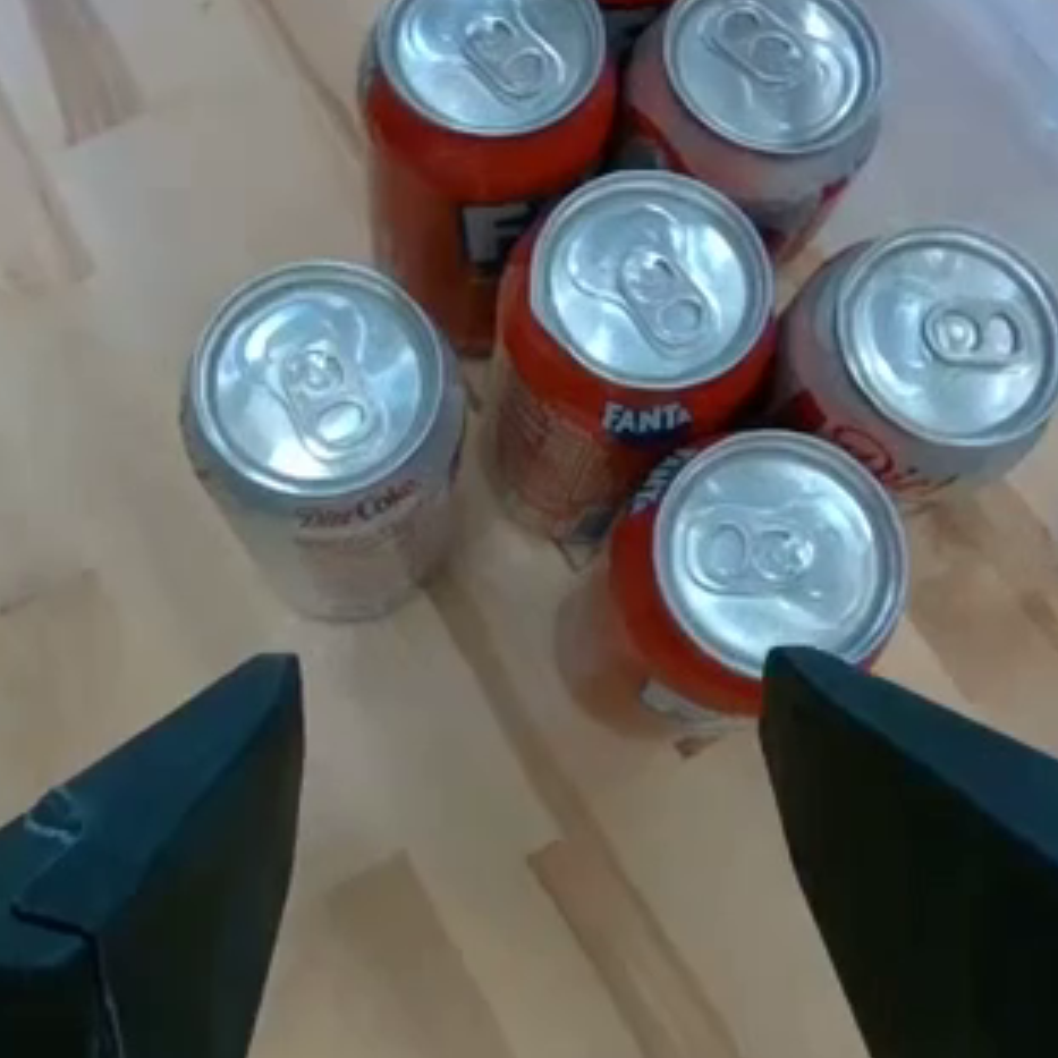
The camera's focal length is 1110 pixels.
- Once the image is turned upside down by a half-turn rotation, is the silver can @ (927, 341) on the right or left of the gripped can @ (321, 389)? Format: JSON
- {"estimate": "left"}
- Counting pixel columns from the left edge, does the silver can @ (927, 341) sit in a higher-numbered column than the gripped can @ (321, 389)? Format: JSON
- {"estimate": "yes"}
